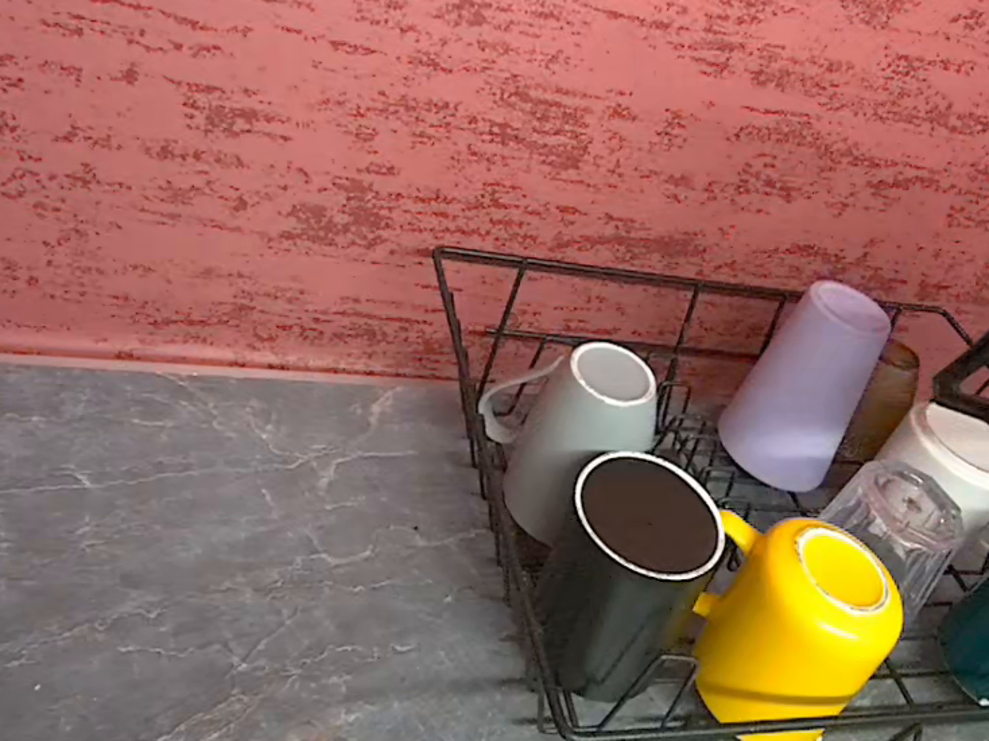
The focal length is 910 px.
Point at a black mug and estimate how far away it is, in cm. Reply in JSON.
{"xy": [636, 555], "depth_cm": 43.8}
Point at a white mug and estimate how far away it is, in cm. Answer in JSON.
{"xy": [590, 415], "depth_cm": 51.5}
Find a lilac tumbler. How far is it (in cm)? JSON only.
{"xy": [788, 415], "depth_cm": 64.7}
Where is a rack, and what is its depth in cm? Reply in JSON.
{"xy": [519, 303], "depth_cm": 68.5}
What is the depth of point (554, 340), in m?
0.711
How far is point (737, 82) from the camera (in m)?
0.621
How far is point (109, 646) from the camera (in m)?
0.455
